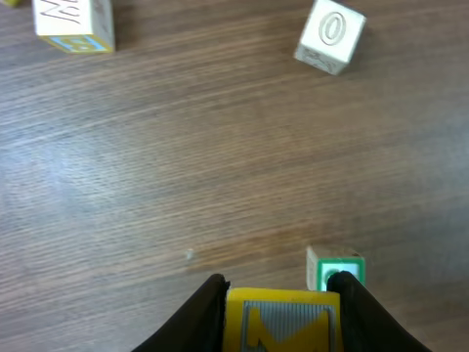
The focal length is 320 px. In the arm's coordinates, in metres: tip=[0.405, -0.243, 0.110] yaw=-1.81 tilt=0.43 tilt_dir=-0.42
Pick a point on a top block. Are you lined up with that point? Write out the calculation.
Top block: at (334, 25)
Spot straight below the gripper: (278, 289)
Offset right in the picture ≈ 0.037 m
Offset up in the picture ≈ 0.118 m
Picture right, in the arm's axes = (cos(yaw), sin(yaw)) = (cos(-1.81), sin(-1.81)) = (-0.237, -0.972)
Picture up, in the arm's axes = (-sin(yaw), cos(yaw)) = (0.972, -0.237)
Move = offset right · picture right + offset up · picture up = 0.037 · (-0.237, -0.972) + 0.118 · (0.972, -0.237) = (0.106, -0.064) m
Target = tip + move = (0.405, -0.243) + (0.106, -0.064) = (0.511, -0.307) m
Length of the move = √(0.106² + (-0.064)²) = 0.124 m
Lined up (within 0.02 m)? 0.124 ≥ 0.02, so no
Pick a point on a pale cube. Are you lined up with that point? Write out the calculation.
Pale cube: at (73, 24)
Spot straight below the gripper: (278, 289)
Offset right in the picture ≈ -0.107 m
Offset up in the picture ≈ 0.112 m
Picture right, in the arm's axes = (cos(yaw), sin(yaw)) = (cos(-1.81), sin(-1.81)) = (-0.237, -0.972)
Picture up, in the arm's axes = (-sin(yaw), cos(yaw)) = (0.972, -0.237)
Move = offset right · picture right + offset up · picture up = -0.107 · (-0.237, -0.972) + 0.112 · (0.972, -0.237) = (0.134, 0.077) m
Target = tip + move = (0.405, -0.243) + (0.134, 0.077) = (0.539, -0.166) m
Length of the move = √(0.134² + 0.077²) = 0.155 m
Lined up (within 0.02 m)? 0.155 ≥ 0.02, so no
